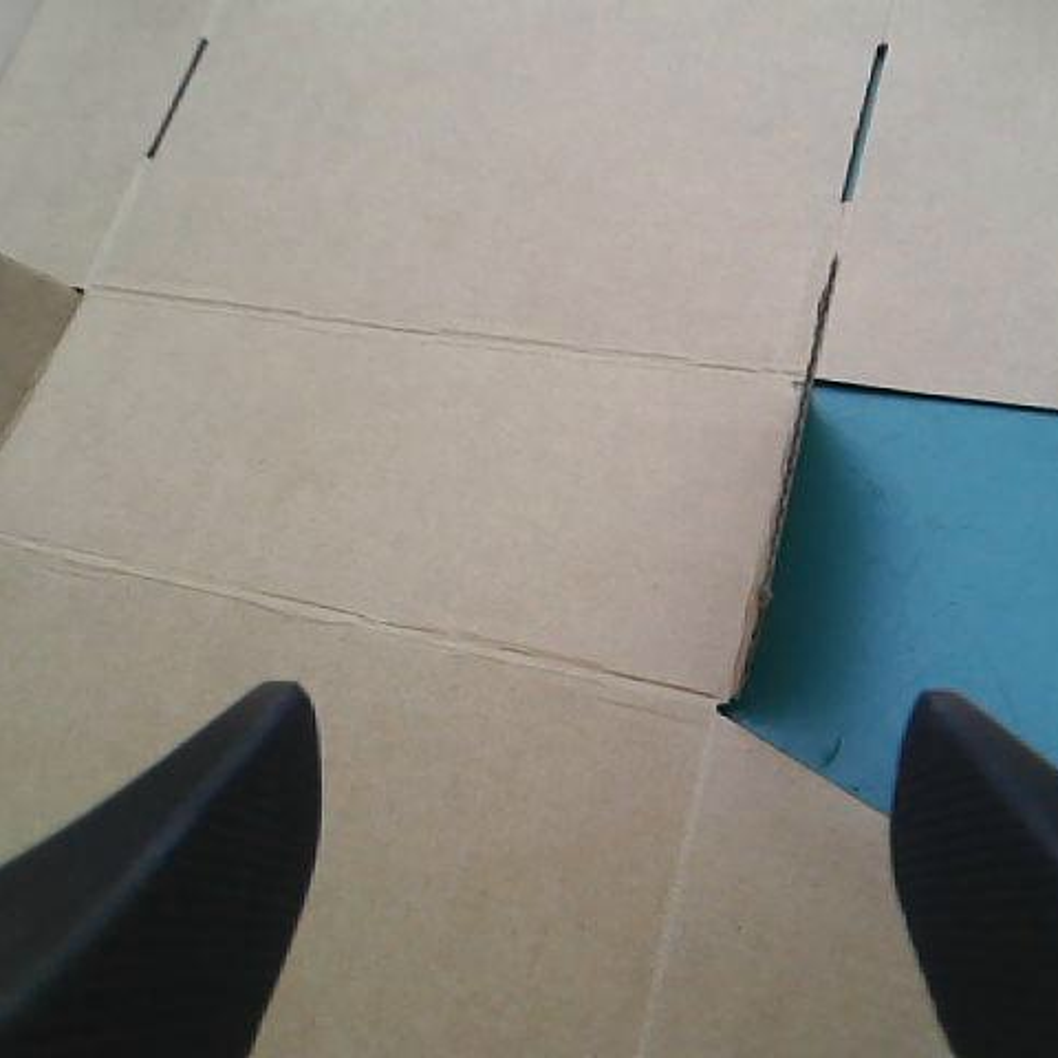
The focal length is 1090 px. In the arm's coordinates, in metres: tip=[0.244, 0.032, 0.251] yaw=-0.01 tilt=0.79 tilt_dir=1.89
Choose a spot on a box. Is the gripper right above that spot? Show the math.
Box: at (446, 441)
Where the gripper would land: (806, 846)
Offset right in the image ≈ -0.106 m
Offset up in the image ≈ 0.121 m
Image right, in the arm's axes = (cos(yaw), sin(yaw)) = (cos(-0.01), sin(-0.01)) = (1.000, -0.010)
Image up, in the arm's axes = (-sin(yaw), cos(yaw)) = (0.010, 1.000)
Move = offset right × image right + offset up × image up = -0.106 × (1.000, -0.010) + 0.121 × (0.010, 1.000) = (-0.105, 0.122) m
New position = tip + move = (0.244, 0.032) + (-0.105, 0.122) = (0.139, 0.154) m
Length of the move = √((-0.105)² + 0.122²) = 0.161 m
Lined up (within 0.02 m)? 0.161 ≥ 0.02, so no
